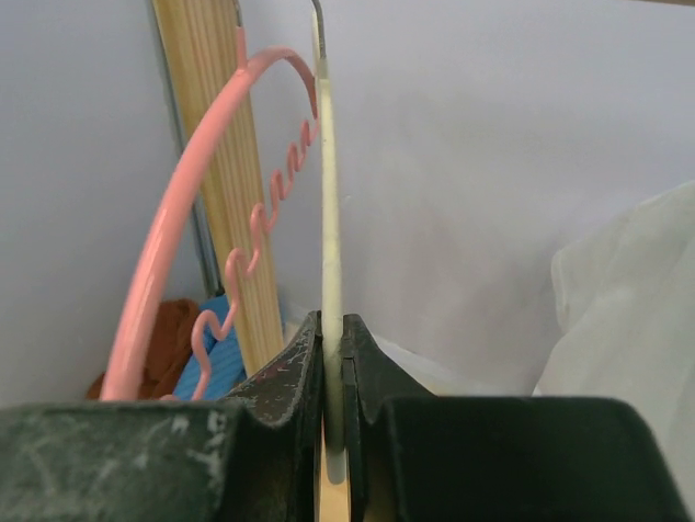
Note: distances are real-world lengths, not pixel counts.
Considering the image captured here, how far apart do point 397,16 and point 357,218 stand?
264mm

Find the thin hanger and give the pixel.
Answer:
[329,216]

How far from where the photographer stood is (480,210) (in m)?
0.525

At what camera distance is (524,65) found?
0.423 metres

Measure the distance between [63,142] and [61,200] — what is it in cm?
7.0

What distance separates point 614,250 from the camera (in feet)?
1.202

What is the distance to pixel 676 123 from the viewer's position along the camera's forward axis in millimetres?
389

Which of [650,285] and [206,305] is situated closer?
[650,285]

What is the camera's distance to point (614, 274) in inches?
14.04

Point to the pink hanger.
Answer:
(172, 227)

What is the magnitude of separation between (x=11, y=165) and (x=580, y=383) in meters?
0.593

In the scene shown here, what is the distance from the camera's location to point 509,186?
49.4 centimetres

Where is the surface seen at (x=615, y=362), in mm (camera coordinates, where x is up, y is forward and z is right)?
(-74, 309, 195)

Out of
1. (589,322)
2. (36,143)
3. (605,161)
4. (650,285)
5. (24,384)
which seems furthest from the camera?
(24,384)

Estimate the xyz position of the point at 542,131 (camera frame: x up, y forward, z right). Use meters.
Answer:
(0.136, 0.447, 0.203)

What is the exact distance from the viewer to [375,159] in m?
0.560

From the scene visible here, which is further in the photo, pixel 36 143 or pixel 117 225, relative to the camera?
pixel 117 225

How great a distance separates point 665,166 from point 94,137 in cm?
63.6

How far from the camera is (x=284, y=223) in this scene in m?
0.702
